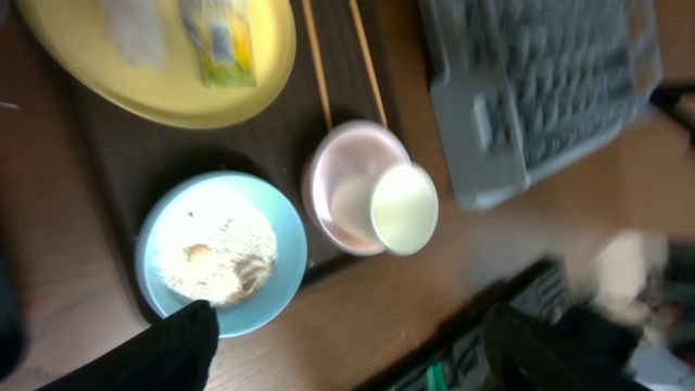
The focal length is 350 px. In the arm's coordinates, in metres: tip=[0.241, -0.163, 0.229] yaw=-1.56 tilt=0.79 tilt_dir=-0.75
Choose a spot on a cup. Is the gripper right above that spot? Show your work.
Cup: pixel (375, 197)
Going straight down, the gripper lands at: (187, 257)
Offset right in the picture ≈ 0.139 m
Offset up in the picture ≈ 0.052 m
Picture right, in the arm's axes = (cos(yaw), sin(yaw)) = (cos(-1.56), sin(-1.56)) = (0.011, -1.000)
Picture up, in the arm's axes = (-sin(yaw), cos(yaw)) = (1.000, 0.011)
Move = offset right · picture right + offset up · picture up = 0.139 · (0.011, -1.000) + 0.052 · (1.000, 0.011) = (0.054, -0.138) m
Goal = tip + move = (0.241, -0.163) + (0.054, -0.138) = (0.295, -0.301) m
Distance to move = √(0.054² + (-0.138)²) = 0.148 m
Lined up (within 0.02 m)? 0.148 ≥ 0.02, so no
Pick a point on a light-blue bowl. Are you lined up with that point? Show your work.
Light-blue bowl: pixel (206, 188)
Going straight down, the gripper lands at: (187, 257)
Offset right in the picture ≈ 0.009 m
Offset up in the picture ≈ 0.054 m
Picture right, in the arm's axes = (cos(yaw), sin(yaw)) = (cos(-1.56), sin(-1.56)) = (0.011, -1.000)
Picture up, in the arm's axes = (-sin(yaw), cos(yaw)) = (1.000, 0.011)
Move = offset right · picture right + offset up · picture up = 0.009 · (0.011, -1.000) + 0.054 · (1.000, 0.011) = (0.054, -0.008) m
Goal = tip + move = (0.241, -0.163) + (0.054, -0.008) = (0.295, -0.171) m
Distance to move = √(0.054² + (-0.008)²) = 0.055 m
Lined up (within 0.02 m)? 0.055 ≥ 0.02, so no
